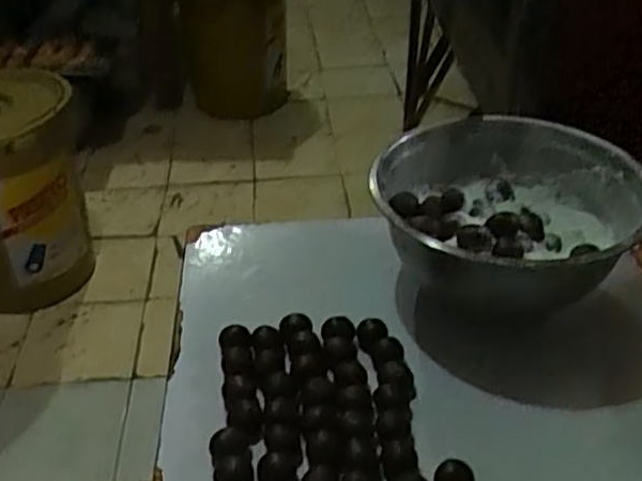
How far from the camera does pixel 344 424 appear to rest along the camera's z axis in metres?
0.701

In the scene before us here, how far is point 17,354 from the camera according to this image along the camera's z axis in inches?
71.37

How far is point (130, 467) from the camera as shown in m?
1.836

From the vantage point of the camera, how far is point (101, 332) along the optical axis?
72.69 inches

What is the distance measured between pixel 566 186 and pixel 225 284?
18.11 inches

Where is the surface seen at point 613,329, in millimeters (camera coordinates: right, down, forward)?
(334, 102, 850)

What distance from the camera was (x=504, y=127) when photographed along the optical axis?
3.309 feet

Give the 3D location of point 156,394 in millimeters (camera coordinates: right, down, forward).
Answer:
(-397, 374, 1746)

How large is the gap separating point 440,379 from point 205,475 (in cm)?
26.8

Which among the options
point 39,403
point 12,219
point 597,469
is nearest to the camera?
point 597,469

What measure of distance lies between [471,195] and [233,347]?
0.379 meters

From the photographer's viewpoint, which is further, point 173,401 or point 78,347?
point 78,347

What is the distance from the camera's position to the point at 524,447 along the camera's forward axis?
72.7cm

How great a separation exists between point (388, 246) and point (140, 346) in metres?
1.119

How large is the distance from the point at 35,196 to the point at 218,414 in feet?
4.006

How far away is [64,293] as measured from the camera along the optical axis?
1.991 m

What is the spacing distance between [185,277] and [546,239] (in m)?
0.451

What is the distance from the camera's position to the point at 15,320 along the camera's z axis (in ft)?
6.070

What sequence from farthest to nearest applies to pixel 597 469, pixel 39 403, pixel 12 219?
pixel 12 219, pixel 39 403, pixel 597 469

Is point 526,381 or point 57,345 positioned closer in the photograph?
point 526,381

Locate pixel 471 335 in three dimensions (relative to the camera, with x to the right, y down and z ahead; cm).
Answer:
(17.3, 10.9, 85.0)

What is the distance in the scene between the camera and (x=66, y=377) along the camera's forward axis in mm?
1780

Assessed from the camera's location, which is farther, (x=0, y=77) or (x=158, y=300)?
(x=158, y=300)
